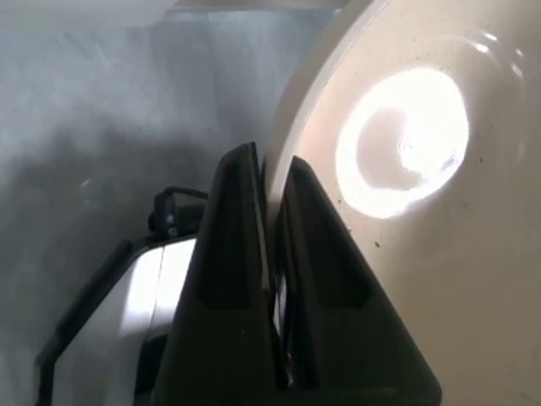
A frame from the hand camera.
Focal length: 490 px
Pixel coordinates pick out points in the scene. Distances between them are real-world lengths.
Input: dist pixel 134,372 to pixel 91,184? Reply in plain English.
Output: About 0.295m.
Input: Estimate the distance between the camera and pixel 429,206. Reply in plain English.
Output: About 0.169m from the camera.
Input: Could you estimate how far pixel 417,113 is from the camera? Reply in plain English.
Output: Somewhere near 0.155m.
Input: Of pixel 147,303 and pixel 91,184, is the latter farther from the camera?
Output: Yes.
